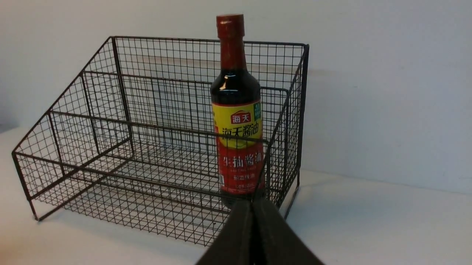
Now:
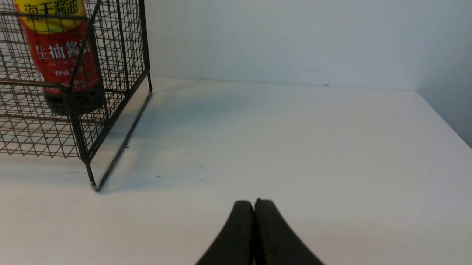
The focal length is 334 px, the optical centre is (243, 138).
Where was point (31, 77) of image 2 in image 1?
[204, 163]
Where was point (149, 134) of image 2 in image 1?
[296, 231]
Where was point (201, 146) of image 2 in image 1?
[347, 253]
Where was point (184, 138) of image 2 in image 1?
[330, 241]
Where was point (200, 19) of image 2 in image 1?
[351, 125]
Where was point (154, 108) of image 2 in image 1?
[301, 204]
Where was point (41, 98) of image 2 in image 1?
[211, 183]
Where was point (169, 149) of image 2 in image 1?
[316, 251]
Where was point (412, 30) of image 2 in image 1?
out of view
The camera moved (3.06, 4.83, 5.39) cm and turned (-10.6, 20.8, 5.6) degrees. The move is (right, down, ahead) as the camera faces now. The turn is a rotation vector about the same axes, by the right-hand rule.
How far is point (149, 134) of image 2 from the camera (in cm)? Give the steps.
In image 1: (296, 231)
Lens distortion: small
Corrected for the turn = (296, 231) rotated by (10.6, -20.8, -5.6) degrees = (179, 167)
Disparity in y = 167 - 134 = 33 px
Pixels from centre = 167 - 138 = 29 px
Depth = (focal length * move down - pixels from centre * move ahead) / disparity = (334 * 4.83 - 29 * 5.39) / 33 = (1613.22 - 156.31) / 33 = 1456.91 / 33 = 44.1 cm
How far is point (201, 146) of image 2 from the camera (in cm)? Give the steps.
In image 1: (347, 253)
Lens distortion: small
Corrected for the turn = (347, 253) rotated by (10.6, -20.8, -5.6) degrees = (228, 179)
Disparity in y = 179 - 146 = 33 px
Pixels from centre = 179 - 138 = 41 px
Depth = (focal length * move down - pixels from centre * move ahead) / disparity = (334 * 4.83 - 41 * 5.39) / 33 = (1613.22 - 220.99) / 33 = 1392.23 / 33 = 42.2 cm
